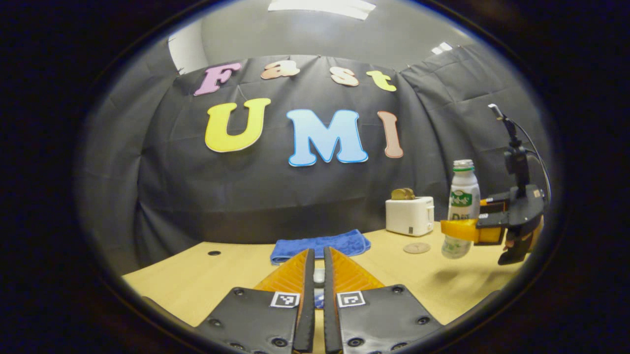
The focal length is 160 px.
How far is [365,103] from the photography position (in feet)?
2.532

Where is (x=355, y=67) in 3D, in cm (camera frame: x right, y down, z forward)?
(29.1, -92.6, 82.8)

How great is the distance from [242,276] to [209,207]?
1.312 ft

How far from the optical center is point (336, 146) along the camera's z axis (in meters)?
0.697

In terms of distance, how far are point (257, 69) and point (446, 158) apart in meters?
1.313

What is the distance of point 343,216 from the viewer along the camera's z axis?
67.0 cm

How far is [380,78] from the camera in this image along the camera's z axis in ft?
2.750

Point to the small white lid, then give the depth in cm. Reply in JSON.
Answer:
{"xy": [318, 276], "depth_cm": 7.9}

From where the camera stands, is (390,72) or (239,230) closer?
(239,230)

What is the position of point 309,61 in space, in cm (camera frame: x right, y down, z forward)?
(-3.4, -92.3, 78.2)

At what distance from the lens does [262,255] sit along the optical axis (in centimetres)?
49.4

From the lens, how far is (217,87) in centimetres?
64.3

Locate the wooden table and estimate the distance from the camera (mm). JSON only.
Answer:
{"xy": [221, 276], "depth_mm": 305}

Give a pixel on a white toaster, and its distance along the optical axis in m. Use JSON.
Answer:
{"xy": [410, 215], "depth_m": 0.520}

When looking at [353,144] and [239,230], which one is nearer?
[239,230]

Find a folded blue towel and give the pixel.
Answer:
(320, 244)

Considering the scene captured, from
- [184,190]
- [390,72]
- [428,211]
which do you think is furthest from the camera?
[390,72]

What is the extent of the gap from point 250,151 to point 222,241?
1.635 feet

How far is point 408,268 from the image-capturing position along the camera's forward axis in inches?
11.49

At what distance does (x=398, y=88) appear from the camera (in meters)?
0.852

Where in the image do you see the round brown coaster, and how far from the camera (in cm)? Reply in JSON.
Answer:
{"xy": [417, 247], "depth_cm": 39.9}

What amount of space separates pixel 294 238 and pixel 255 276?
311mm
